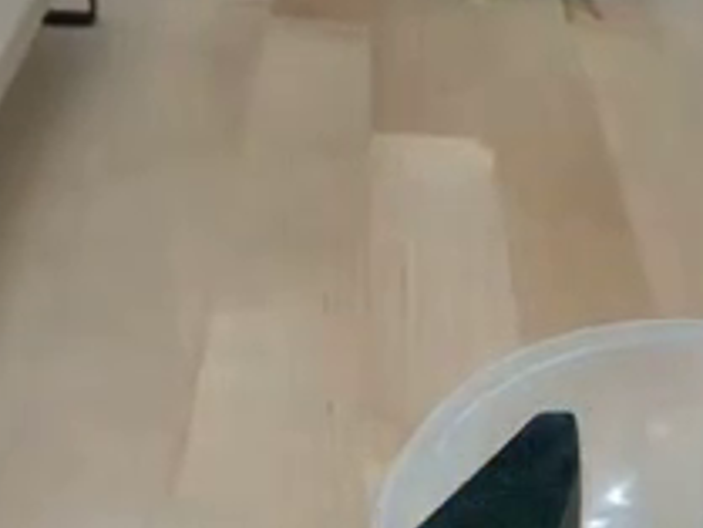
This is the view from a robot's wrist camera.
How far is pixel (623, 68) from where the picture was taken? 48.4 cm
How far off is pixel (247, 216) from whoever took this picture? 38.2 cm
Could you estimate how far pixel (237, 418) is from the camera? 30.7 cm
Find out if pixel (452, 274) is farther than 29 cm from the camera yes
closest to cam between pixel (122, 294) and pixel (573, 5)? pixel (122, 294)
